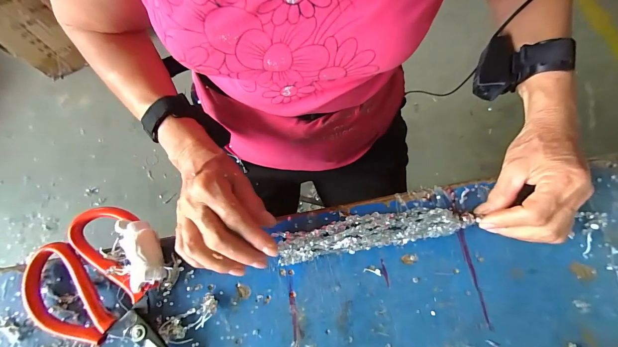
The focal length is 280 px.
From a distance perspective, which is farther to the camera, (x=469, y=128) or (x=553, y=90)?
(x=469, y=128)

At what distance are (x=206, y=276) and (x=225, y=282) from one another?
0.064ft

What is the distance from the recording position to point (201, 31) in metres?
0.219

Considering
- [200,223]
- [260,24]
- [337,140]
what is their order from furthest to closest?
[337,140] > [200,223] > [260,24]

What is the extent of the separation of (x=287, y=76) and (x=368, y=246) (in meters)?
0.177

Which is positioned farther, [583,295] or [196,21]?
[583,295]

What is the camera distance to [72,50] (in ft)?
3.607

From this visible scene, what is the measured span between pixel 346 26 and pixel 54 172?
131.5 cm

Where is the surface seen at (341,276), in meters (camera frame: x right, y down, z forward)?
(0.032, 0.100, 0.270)

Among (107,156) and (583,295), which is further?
(107,156)

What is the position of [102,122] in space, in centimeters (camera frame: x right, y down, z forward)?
(-81.5, -20.3, 109.5)

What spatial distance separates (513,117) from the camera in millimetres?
1123

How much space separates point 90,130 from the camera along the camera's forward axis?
110.7 cm

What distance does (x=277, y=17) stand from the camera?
208 mm

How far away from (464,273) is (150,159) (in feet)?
3.588

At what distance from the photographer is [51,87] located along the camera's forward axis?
1133mm

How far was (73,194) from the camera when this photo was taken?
1026mm

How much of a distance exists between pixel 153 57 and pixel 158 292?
27.9 centimetres

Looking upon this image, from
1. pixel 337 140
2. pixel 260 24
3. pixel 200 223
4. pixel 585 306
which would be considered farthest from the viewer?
pixel 337 140

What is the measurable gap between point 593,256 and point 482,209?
11.6cm

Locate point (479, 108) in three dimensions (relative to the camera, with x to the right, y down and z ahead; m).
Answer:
(0.695, -0.264, 1.127)

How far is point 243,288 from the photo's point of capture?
26.7 cm

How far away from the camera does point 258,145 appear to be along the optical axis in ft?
1.300
